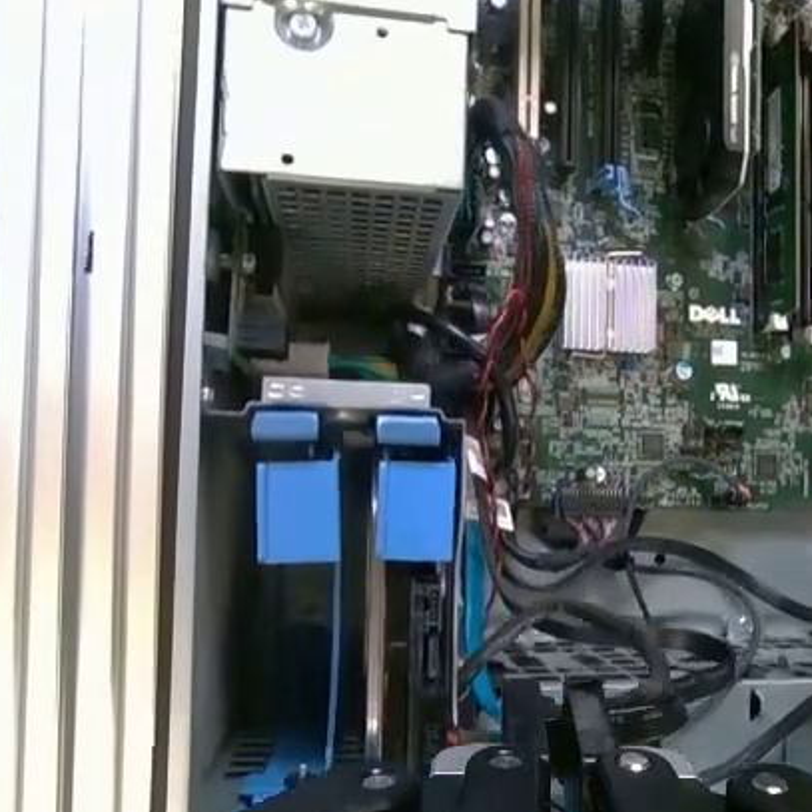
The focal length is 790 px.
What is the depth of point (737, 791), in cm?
9.7
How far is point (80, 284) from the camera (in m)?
0.342
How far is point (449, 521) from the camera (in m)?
0.211
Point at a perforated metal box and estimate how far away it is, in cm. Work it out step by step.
Location: (342, 70)
Endpoints: (220, 138), (463, 138)
Apparent span = 463 - 220 = 243 px
Actual span ≈ 6.2 cm
Depth = focal length × actual span / apparent span = 790 × 6.2 / 243 = 20.2 cm
